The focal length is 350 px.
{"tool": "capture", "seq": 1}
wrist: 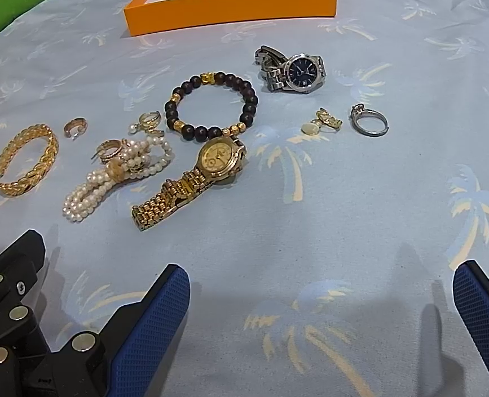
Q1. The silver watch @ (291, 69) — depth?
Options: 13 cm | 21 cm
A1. 21 cm

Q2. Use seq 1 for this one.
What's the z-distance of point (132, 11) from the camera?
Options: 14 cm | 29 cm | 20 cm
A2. 29 cm

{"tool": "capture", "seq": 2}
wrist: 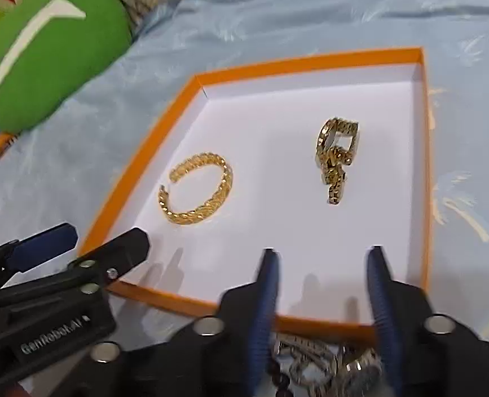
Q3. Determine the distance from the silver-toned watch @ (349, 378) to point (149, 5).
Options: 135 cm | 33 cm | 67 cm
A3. 67 cm

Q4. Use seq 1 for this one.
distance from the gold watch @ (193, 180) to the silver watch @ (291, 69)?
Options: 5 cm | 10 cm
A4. 10 cm

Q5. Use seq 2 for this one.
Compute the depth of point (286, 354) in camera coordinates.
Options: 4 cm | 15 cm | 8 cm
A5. 15 cm

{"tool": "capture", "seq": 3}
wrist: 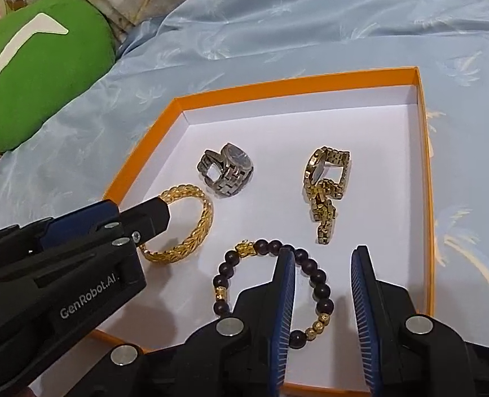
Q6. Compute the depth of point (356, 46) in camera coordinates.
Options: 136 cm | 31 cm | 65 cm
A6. 31 cm

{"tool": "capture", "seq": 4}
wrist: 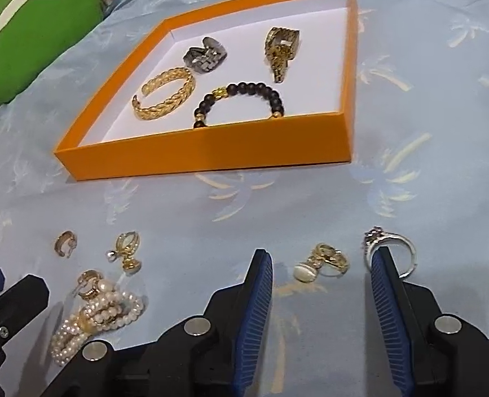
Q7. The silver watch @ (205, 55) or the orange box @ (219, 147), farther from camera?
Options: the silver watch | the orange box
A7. the silver watch

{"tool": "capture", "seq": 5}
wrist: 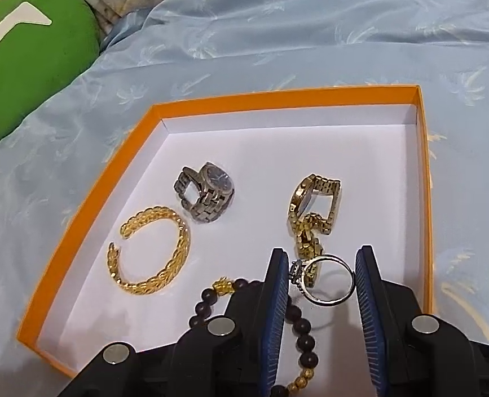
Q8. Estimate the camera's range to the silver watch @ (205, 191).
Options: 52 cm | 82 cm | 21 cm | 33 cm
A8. 21 cm

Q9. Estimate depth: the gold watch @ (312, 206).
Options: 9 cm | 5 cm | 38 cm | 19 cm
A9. 19 cm

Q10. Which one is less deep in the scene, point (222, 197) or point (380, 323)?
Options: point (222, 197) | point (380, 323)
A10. point (380, 323)

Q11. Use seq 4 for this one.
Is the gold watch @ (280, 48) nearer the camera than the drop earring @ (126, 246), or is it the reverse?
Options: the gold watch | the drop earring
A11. the drop earring

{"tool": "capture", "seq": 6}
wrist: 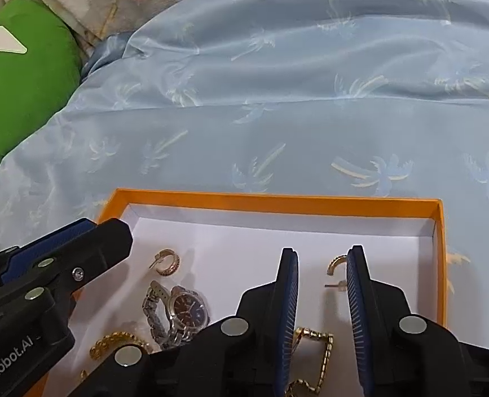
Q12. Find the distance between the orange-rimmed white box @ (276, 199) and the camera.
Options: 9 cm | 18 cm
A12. 18 cm

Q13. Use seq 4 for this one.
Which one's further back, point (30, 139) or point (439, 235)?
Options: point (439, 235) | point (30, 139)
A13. point (30, 139)

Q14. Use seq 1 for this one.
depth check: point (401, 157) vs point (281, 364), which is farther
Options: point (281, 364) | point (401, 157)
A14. point (401, 157)

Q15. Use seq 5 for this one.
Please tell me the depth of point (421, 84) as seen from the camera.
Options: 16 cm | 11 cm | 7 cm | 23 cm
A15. 23 cm

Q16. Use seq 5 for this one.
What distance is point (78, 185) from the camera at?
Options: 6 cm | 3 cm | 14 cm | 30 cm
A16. 30 cm

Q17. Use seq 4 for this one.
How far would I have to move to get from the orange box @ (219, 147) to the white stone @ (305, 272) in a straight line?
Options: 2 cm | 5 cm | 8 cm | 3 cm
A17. 8 cm

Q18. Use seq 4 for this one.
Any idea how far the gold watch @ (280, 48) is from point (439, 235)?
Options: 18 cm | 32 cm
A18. 18 cm

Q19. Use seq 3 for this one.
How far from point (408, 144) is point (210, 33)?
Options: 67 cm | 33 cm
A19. 33 cm

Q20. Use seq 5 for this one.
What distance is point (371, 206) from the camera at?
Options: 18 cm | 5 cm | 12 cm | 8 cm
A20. 18 cm

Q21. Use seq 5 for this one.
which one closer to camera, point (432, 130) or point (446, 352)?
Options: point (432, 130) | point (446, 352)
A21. point (446, 352)

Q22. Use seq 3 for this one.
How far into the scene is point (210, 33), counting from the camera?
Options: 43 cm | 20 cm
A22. 43 cm

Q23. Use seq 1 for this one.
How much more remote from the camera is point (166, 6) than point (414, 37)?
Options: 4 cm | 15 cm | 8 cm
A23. 4 cm

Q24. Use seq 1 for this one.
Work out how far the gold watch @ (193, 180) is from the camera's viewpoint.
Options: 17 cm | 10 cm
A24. 17 cm

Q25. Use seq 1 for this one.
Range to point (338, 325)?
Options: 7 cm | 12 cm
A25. 12 cm

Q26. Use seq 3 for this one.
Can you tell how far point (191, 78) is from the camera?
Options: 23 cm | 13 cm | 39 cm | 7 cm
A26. 39 cm

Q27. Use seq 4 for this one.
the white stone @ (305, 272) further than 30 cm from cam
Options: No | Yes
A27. No

